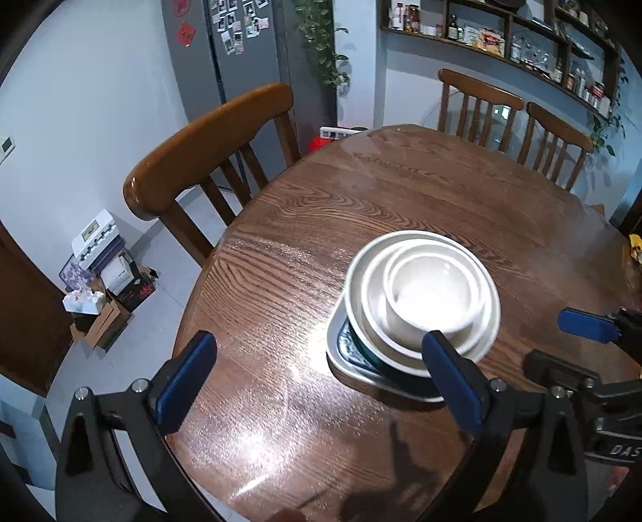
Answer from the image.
Query: From the camera, how far is the pale square-cornered plate in mm? No need to be exact. Leave out the unit. If something is missing from the image, reply "missing".
Result: 196
Query: Find the distance between the large white bowl at pixel <491, 321> and the camera. Answer in mm. No need to be exact. Leave out the unit. If something is missing from the image, reply "missing".
Result: 165
Query: Give the pixel coordinates of a small white bowl. If something is missing from the image, reply "missing".
Result: <431, 297>
Query: What distance separates the wooden chair at pixel <208, 141> from the camera in mm? No need to be exact. Leave out the unit. If something is missing from the image, reply "missing".
Result: 350
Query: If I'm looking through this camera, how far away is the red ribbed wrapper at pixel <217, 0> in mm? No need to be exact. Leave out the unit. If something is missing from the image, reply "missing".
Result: missing
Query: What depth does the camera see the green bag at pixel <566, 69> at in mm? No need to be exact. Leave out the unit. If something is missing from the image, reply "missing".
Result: missing
